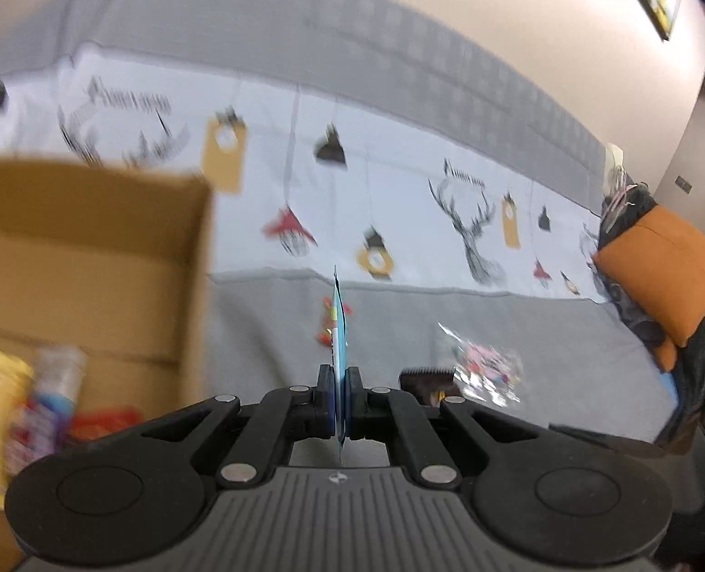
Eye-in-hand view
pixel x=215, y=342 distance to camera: 314 millimeters
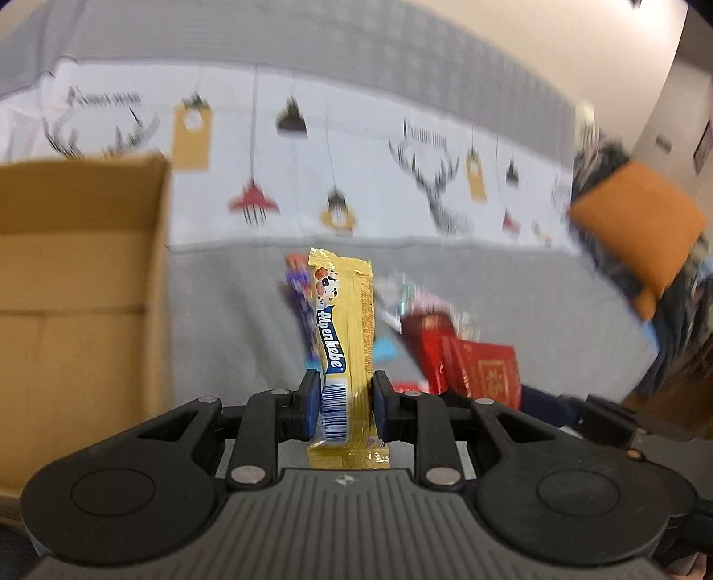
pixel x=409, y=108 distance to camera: 604 millimeters
